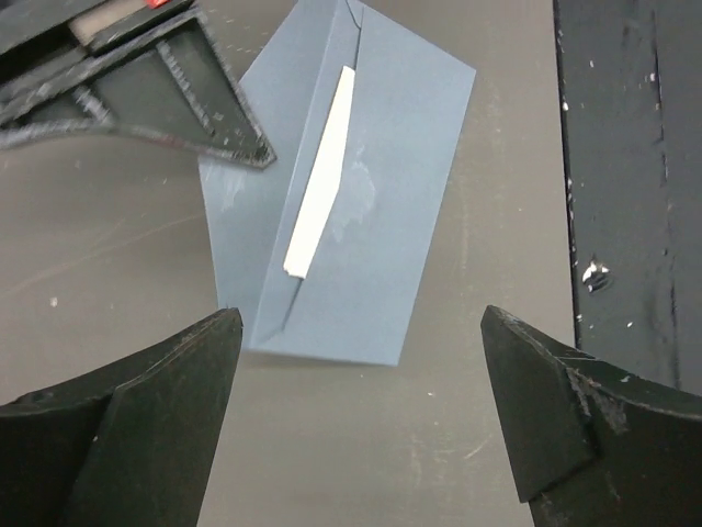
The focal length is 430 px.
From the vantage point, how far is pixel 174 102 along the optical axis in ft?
0.663

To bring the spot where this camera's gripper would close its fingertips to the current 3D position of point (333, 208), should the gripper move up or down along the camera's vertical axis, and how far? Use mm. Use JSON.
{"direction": "up", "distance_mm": 53}

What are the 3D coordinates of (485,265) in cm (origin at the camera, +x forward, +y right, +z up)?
(30.5, 9.1, -0.1)

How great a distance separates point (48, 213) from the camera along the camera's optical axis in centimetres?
34.8

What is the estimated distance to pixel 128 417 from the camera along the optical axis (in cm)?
8.0

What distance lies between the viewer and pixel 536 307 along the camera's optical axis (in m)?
0.300

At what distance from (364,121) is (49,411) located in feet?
0.746

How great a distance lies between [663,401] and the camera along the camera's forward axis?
0.073 metres

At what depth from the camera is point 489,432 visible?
30.4 cm

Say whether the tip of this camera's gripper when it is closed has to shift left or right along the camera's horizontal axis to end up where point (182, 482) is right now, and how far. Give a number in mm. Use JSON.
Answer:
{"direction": "left", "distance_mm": 43}

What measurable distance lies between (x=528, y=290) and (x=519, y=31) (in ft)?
0.604

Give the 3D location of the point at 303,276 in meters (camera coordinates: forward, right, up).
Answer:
(0.252, -0.031, -0.007)

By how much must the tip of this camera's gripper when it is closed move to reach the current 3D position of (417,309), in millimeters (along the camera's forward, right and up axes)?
(161, 43, -13)

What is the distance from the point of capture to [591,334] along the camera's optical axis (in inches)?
11.55

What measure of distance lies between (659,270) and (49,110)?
356mm

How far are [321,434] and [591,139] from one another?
0.936 ft

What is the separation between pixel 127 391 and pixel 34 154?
369 mm

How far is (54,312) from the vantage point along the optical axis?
347mm

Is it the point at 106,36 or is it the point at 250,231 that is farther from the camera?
the point at 250,231

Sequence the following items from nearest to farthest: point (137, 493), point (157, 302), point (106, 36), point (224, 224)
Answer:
point (137, 493) < point (106, 36) < point (224, 224) < point (157, 302)

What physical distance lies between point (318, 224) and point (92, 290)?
21.6cm

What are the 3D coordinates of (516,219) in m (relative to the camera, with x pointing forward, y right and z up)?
(0.302, 0.113, 0.032)

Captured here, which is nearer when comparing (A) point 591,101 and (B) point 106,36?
(B) point 106,36

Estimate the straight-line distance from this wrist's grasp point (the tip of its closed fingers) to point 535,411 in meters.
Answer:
0.065

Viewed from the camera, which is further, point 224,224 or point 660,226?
point 660,226

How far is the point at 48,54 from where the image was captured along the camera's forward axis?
0.545 feet

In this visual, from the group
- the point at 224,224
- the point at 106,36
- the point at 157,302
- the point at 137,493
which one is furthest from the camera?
the point at 157,302
